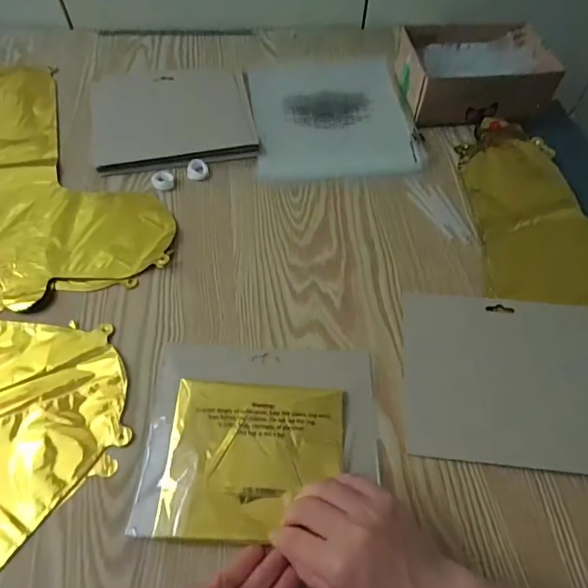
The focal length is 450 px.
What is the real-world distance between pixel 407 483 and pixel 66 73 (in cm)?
69.8

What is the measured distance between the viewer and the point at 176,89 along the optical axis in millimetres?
628

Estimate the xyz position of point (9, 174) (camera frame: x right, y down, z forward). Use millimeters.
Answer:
(-343, -144, 548)

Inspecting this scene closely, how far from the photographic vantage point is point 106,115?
0.61 meters

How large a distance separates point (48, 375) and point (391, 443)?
1.015 feet

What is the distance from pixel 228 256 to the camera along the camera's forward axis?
1.608 feet

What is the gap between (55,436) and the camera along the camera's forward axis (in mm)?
382

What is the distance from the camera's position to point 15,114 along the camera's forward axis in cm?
61.3

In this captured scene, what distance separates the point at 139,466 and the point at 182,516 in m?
0.06

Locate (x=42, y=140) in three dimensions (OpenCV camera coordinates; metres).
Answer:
(-0.323, -0.197, 0.583)

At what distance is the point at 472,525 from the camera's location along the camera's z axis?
14.04 inches

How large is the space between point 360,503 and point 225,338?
20.0 cm

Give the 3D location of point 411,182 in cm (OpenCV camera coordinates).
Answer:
(14.3, -13.7, 55.6)

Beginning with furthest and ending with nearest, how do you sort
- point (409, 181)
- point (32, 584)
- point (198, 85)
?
1. point (198, 85)
2. point (409, 181)
3. point (32, 584)

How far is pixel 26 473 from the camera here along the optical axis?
0.36m

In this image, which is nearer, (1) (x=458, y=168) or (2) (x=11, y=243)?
(2) (x=11, y=243)

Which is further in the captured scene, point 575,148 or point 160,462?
point 575,148

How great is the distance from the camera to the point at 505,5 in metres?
0.77

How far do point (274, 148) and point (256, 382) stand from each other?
315 millimetres

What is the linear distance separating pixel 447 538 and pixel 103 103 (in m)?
0.65

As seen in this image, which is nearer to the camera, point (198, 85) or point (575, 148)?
point (198, 85)

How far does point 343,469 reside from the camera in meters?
0.37

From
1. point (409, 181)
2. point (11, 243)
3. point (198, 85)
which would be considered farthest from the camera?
point (198, 85)
